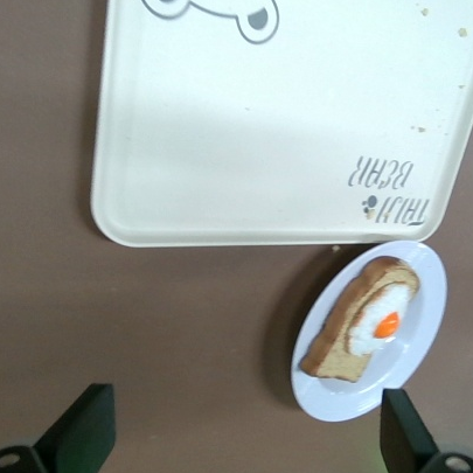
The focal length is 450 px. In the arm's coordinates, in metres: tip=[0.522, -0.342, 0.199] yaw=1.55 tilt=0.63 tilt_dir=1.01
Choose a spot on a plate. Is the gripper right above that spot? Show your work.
Plate: at (425, 306)
Spot straight below the gripper: (113, 241)
Offset right in the picture: about 0.327 m
Offset up in the picture: about -0.155 m
Picture right, in the arm's axes = (cos(yaw), sin(yaw)) = (cos(1.55), sin(1.55)) = (0.021, 1.000)
Picture up, in the arm's axes = (-sin(yaw), cos(yaw)) = (-1.000, 0.021)
Move = offset right * picture right + offset up * picture up = 0.327 * (0.021, 1.000) + (-0.155) * (-1.000, 0.021) = (0.162, 0.324) m
New position = tip + move = (0.522, -0.342) + (0.162, 0.324) = (0.684, -0.018) m
Distance to move = sqrt(0.162^2 + 0.324^2) = 0.362 m
Lined up (within 0.02 m)? 0.362 >= 0.02, so no
